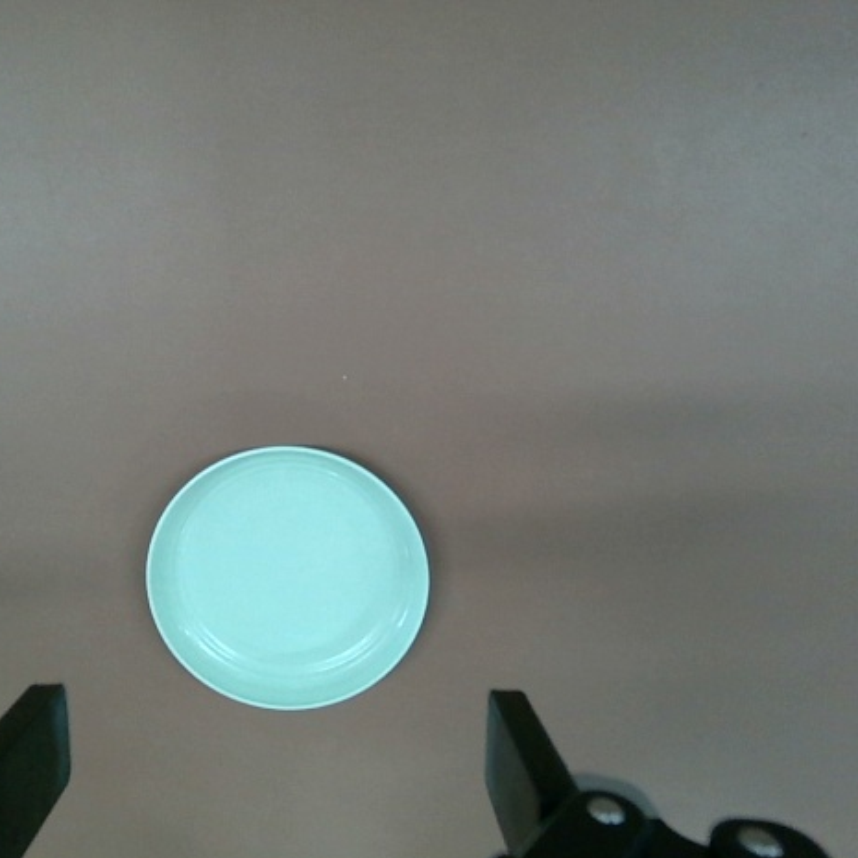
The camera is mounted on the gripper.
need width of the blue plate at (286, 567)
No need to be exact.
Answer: approx. 0.20 metres
